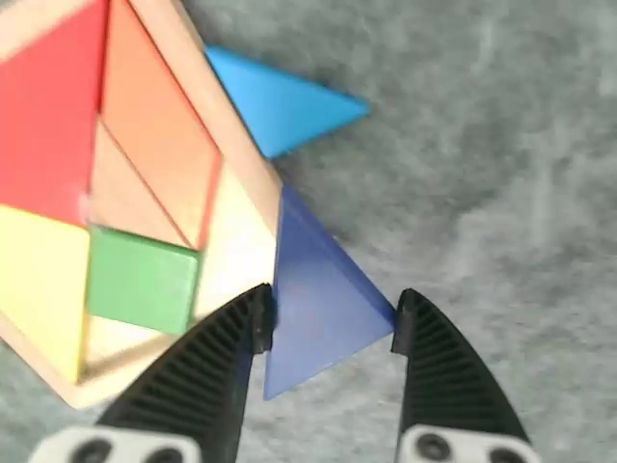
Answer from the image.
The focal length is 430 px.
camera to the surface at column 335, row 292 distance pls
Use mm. 115 mm
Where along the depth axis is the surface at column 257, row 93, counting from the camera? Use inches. 5.1 in
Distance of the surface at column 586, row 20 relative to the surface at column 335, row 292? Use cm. 10.4 cm
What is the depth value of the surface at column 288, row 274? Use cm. 11.5 cm
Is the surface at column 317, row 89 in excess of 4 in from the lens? Yes
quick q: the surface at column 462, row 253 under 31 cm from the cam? Yes
